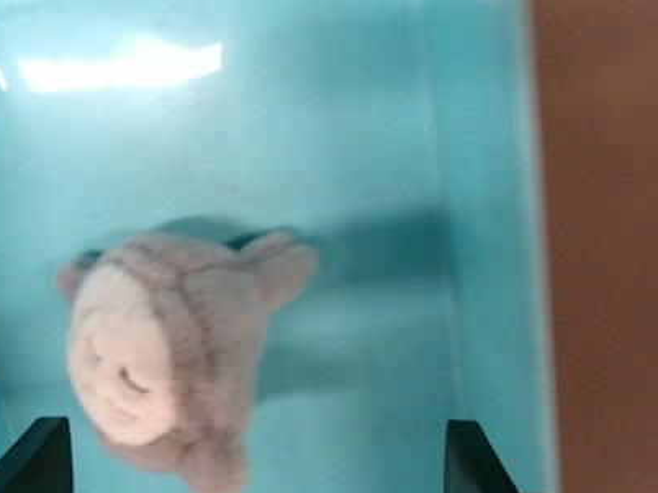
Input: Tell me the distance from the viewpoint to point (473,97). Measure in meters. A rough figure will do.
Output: 0.21 meters.
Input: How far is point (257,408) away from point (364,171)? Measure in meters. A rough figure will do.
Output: 0.13 meters.
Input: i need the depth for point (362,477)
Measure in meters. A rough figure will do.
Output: 0.32 meters.
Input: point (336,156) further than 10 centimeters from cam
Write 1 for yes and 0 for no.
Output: 1
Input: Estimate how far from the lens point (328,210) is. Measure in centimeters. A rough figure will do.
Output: 28 centimeters.
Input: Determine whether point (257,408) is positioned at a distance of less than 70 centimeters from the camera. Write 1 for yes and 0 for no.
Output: 1
